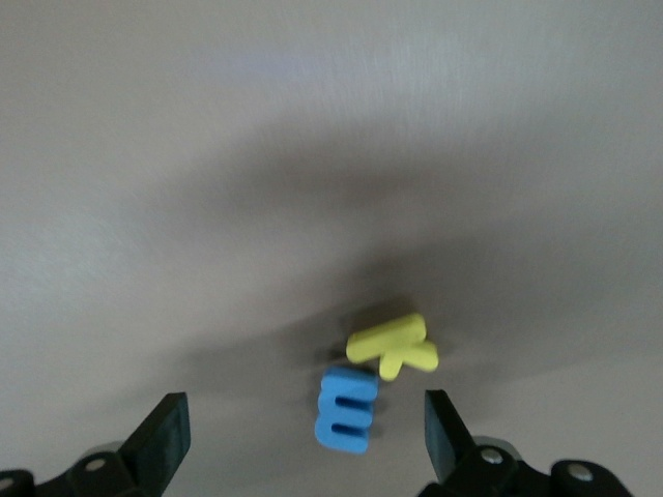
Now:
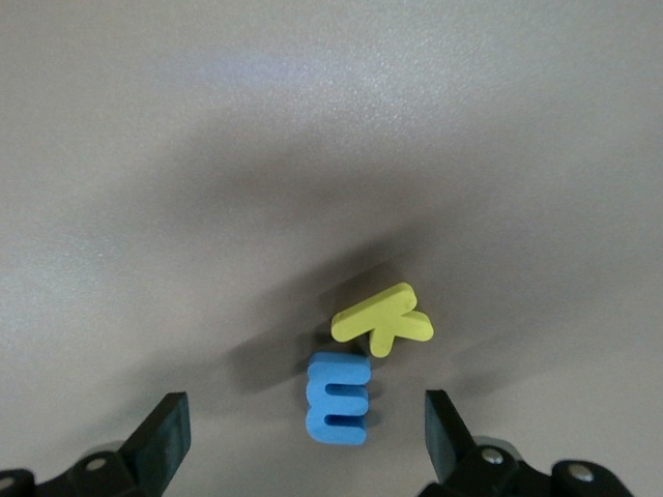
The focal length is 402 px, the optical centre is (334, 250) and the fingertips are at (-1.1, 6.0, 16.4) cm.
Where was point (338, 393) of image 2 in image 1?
[346, 406]
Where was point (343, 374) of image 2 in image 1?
[353, 389]
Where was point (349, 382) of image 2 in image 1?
[357, 397]
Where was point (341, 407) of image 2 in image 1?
[347, 418]
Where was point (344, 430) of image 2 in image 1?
[348, 438]
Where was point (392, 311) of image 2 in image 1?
[402, 340]
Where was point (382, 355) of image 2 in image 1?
[390, 378]
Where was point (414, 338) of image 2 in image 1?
[421, 366]
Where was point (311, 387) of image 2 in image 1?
[322, 397]
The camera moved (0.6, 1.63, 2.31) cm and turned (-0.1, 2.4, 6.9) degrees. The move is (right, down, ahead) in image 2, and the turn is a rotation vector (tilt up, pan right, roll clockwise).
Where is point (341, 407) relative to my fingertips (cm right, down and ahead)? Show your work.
Same point in image 1: (347, 418)
Lens distortion: small
Corrected for the turn = (347, 418) rotated by (0.1, -2.4, -6.9) degrees = (350, 415)
Parallax in x = 350 - 341 = 9 px, too small to triangulate
Estimated depth ≈ 15.8 cm
Right of the camera = (x - centre x) · depth / focal length = (341 - 334) · 15.8 / 402 = 0.3 cm
Down from the camera = (y - centre y) · depth / focal length = (407 - 250) · 15.8 / 402 = 6.2 cm
From the fingertips = (right, down, depth) - fingertips = (0.3, 6.2, 15.8) - (-1.1, 6.0, 16.4) = (1.4, 0.2, -0.6) cm
Between the fingers? yes
